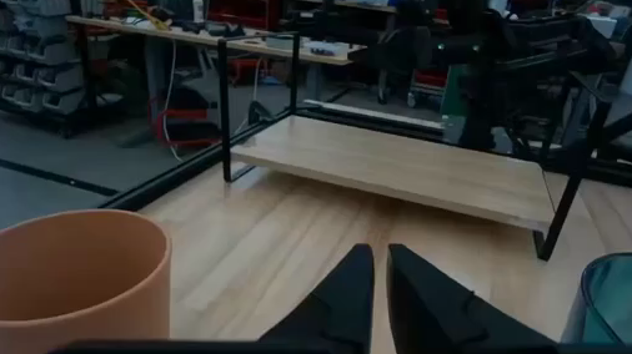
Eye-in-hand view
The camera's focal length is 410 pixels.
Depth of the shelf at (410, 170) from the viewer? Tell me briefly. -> 520 millimeters or so.
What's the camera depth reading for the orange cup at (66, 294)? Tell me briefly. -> Roughly 220 millimeters.
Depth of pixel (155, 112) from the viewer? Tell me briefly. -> It's 2888 millimeters away.
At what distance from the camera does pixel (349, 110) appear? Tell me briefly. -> It's about 886 millimeters away.
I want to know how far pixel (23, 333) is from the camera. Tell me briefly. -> Roughly 152 millimeters.
